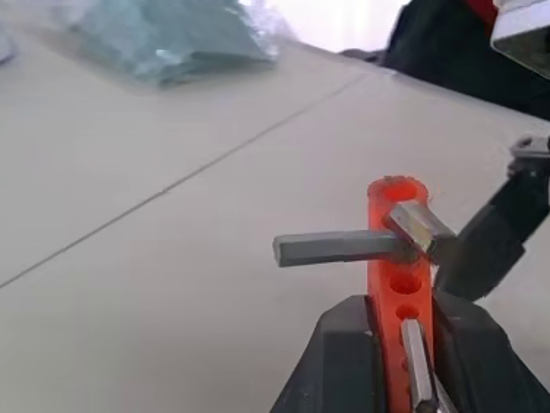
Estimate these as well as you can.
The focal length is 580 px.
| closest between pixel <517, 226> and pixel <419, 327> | Pixel <419, 327>. |
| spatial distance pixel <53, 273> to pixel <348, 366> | 0.246 meters. |
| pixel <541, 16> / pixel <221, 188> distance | 0.249 meters. |
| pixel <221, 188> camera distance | 0.386 meters. |
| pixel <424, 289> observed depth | 0.082 meters. |
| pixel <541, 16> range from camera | 0.169 meters. |
